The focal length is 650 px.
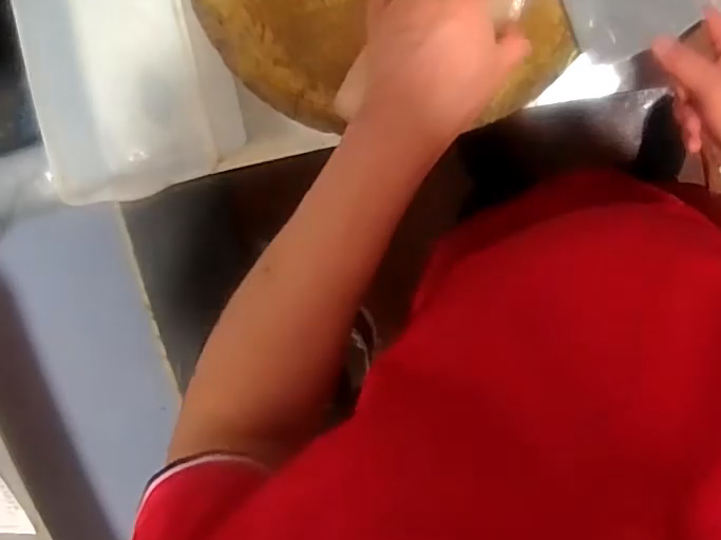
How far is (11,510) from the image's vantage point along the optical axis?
0.701m

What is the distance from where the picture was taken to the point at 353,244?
15.77 inches

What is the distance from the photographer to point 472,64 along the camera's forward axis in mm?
408

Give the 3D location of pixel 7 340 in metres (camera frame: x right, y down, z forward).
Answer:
(-0.481, 0.100, 0.794)

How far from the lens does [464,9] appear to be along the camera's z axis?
40.5 centimetres

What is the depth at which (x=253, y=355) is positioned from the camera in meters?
0.385

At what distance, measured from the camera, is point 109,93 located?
714 millimetres

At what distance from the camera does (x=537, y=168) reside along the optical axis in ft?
4.494

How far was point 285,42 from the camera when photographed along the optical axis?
0.528 metres

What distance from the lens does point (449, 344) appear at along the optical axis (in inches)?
12.62
